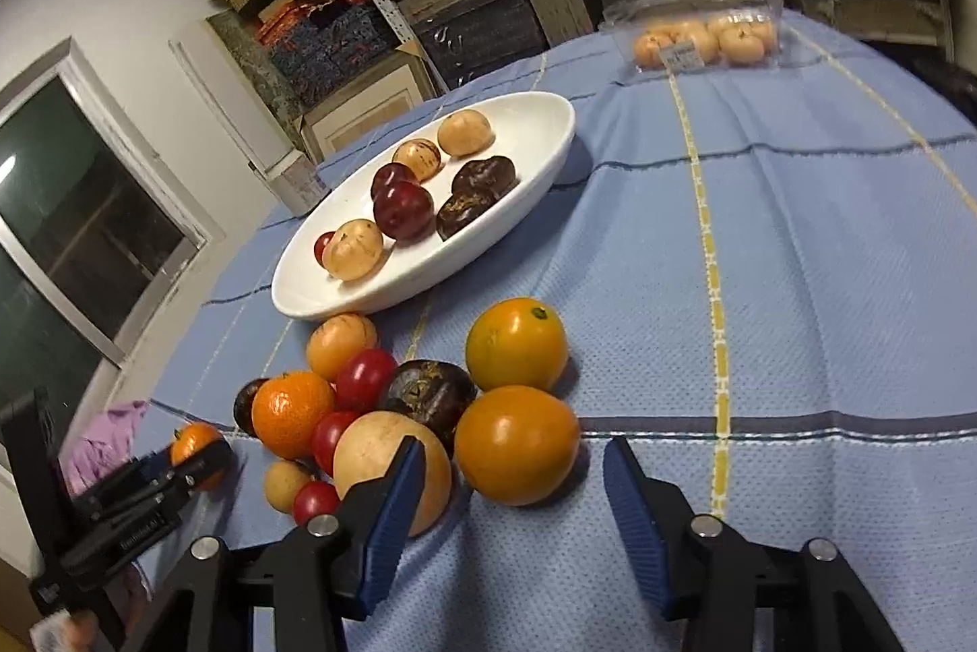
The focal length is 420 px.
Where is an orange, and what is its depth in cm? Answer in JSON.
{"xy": [516, 439], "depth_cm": 11.6}
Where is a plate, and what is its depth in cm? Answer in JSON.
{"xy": [531, 123], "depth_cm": 29.6}
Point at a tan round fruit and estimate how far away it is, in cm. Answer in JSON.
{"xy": [366, 448], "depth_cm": 12.8}
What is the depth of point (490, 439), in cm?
11.9
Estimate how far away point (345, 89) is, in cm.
126.4
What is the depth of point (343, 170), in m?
0.57
